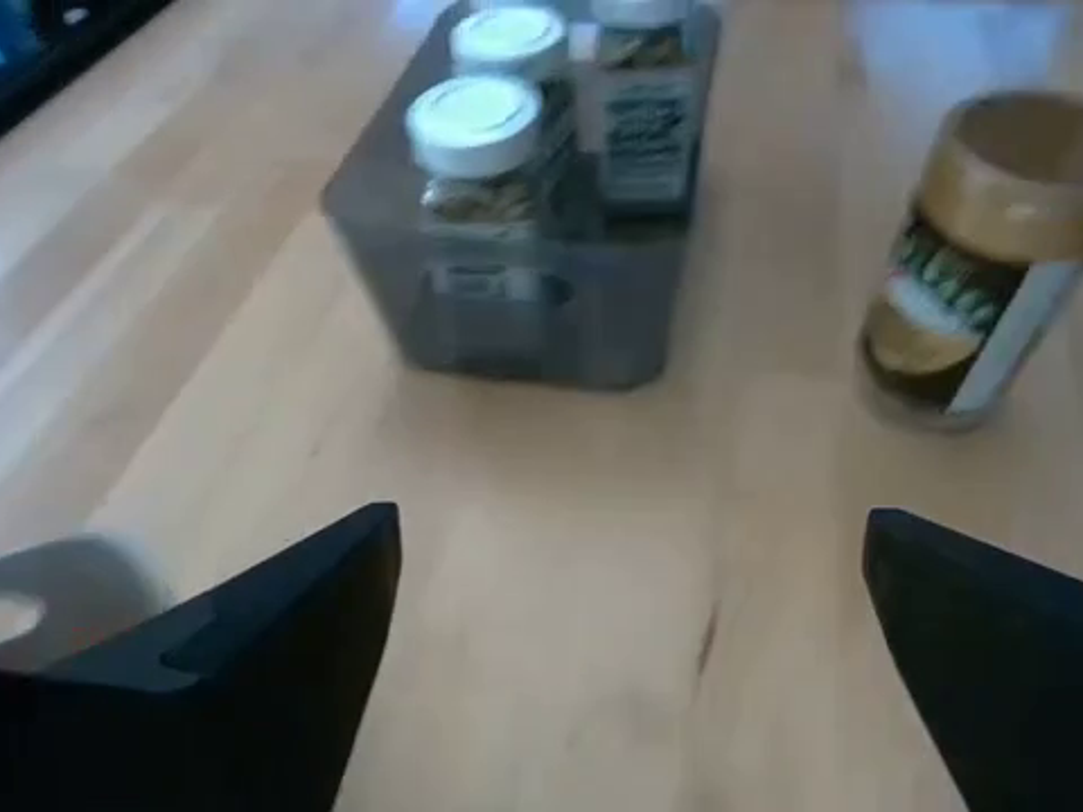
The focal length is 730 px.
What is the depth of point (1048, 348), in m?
0.309
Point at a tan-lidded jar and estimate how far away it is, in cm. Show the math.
Location: (1009, 145)
Edges: (915, 203), (1063, 303)
Apparent span = √((1063 − 915)² + (303 − 203)²) = 179 px
True span ≈ 5.6 cm
Distance from the camera = focal length × true span / apparent span = 730 × 5.6 / 179 = 22.8 cm
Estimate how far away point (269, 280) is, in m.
0.366
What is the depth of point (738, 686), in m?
0.230
